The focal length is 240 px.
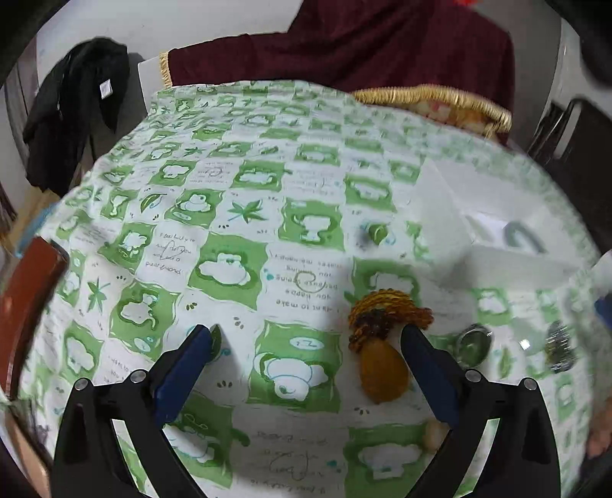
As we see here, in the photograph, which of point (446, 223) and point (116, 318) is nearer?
point (116, 318)

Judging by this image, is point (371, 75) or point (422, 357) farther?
point (371, 75)

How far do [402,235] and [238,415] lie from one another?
156mm

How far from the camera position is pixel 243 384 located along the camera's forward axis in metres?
0.097

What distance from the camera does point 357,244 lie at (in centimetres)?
15.3

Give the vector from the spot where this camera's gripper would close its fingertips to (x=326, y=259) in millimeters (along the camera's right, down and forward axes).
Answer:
(12, -36, 13)

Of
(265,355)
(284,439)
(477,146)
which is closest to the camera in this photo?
(284,439)

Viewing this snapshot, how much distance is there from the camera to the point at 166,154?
0.219 meters

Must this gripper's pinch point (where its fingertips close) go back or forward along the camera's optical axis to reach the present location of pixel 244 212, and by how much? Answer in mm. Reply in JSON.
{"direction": "forward", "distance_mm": 33}

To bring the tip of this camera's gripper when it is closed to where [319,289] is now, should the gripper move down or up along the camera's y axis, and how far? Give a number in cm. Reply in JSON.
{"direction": "up", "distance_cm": 1.9}

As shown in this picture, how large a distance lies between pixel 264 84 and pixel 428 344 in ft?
1.426

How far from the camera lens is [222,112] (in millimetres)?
308

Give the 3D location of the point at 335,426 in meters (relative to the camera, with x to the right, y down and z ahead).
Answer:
(0.014, 0.077, 0.089)

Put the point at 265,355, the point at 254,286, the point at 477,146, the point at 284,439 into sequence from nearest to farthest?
1. the point at 284,439
2. the point at 265,355
3. the point at 254,286
4. the point at 477,146

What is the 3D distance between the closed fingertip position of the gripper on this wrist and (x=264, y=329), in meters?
0.026

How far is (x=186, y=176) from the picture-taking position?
0.624 ft

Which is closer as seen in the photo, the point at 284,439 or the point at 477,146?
the point at 284,439

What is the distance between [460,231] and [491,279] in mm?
54

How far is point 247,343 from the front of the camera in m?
0.110

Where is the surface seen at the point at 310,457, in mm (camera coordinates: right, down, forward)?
(2, 89, 79)

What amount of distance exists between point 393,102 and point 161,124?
426 millimetres

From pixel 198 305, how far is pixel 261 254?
49 mm

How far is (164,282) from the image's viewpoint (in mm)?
125

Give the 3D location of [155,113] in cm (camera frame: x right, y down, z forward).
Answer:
(-30.4, -29.7, 33.1)

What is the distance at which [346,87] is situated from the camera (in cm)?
34.5

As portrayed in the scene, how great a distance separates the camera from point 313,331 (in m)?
0.117

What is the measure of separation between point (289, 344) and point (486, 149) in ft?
1.608
